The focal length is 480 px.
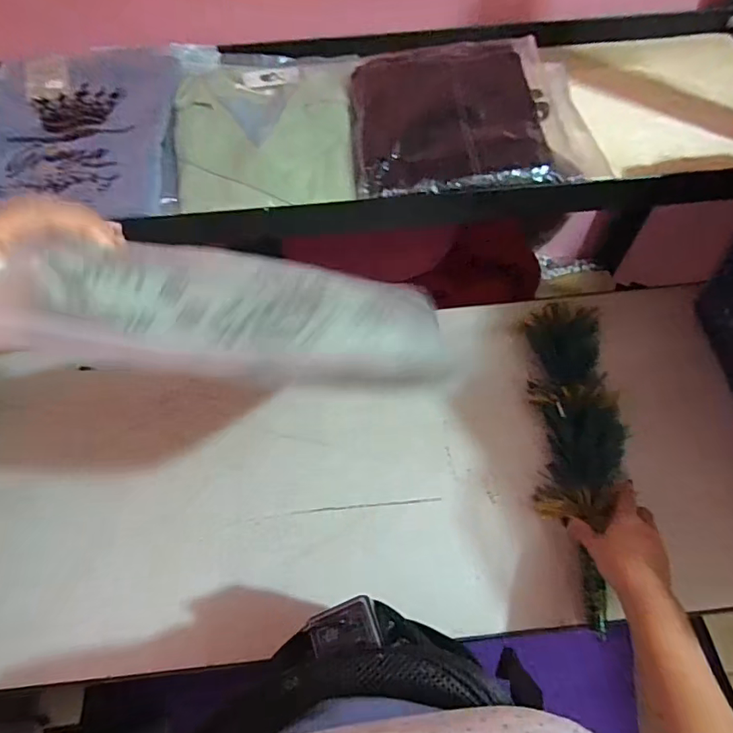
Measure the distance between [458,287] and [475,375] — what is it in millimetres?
416

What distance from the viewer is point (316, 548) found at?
23.39 inches

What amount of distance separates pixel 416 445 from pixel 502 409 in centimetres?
13.1

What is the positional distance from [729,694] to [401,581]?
1060 mm

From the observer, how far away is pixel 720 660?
1.09m

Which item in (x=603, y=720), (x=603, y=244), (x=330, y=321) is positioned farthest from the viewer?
(x=603, y=244)

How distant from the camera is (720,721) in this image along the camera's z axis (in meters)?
0.37

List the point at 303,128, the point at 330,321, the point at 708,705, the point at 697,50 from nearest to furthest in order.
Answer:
1. the point at 330,321
2. the point at 708,705
3. the point at 303,128
4. the point at 697,50

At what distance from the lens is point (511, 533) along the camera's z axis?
0.59 metres

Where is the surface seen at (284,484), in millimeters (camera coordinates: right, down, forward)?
(-107, 154, 631)

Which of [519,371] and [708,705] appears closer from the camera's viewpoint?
[708,705]

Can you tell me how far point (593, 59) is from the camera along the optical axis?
785 millimetres

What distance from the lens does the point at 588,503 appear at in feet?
1.82

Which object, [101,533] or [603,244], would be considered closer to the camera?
[101,533]

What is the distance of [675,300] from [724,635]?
2.890 ft

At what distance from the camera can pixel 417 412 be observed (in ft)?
2.16

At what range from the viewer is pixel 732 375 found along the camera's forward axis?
642 millimetres

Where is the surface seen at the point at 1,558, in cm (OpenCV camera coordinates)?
(-42.4, 22.4, 56.2)

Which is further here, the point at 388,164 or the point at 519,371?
the point at 519,371

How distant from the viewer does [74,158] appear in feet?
2.12

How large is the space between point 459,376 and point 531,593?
0.29 meters

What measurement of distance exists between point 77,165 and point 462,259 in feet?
2.31

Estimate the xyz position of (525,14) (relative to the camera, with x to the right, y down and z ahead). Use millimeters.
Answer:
(259, -572, 786)
